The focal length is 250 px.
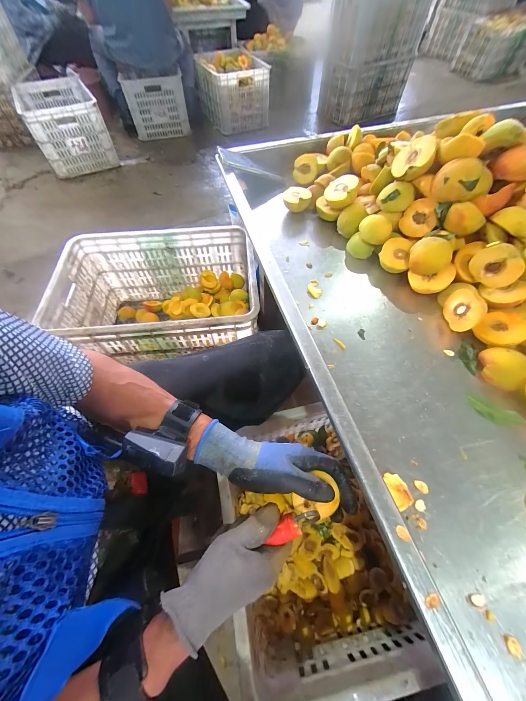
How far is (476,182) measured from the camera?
0.408 m

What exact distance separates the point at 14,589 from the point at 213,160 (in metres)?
1.802

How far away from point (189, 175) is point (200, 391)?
1474 mm

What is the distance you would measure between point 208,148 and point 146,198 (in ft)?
1.565

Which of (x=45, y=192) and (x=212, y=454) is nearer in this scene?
(x=212, y=454)

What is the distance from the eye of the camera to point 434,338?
0.408 m

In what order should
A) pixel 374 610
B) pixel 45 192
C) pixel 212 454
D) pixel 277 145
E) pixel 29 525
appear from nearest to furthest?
pixel 29 525 → pixel 212 454 → pixel 374 610 → pixel 277 145 → pixel 45 192

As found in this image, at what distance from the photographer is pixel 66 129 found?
1240 mm

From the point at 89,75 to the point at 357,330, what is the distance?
230.9 cm

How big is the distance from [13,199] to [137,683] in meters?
1.930

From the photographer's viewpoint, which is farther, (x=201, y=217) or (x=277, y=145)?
(x=201, y=217)

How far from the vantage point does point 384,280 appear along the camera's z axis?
0.479 m

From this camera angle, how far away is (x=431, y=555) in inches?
10.05

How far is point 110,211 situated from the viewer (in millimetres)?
1349

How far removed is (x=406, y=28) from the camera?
1.594 m

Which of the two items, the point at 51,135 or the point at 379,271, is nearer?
the point at 379,271

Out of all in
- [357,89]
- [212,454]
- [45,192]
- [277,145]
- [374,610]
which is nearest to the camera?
[212,454]

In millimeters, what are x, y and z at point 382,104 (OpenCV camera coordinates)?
(897, -1845, 2003)

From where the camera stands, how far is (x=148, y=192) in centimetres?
136.4

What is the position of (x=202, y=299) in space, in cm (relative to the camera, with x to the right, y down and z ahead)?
(-21.1, -16.8, 85.9)

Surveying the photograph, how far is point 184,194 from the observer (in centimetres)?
140.0

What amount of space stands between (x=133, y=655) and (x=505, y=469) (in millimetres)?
426

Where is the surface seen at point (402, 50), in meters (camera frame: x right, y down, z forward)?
(0.866, -1.865, 1.679)
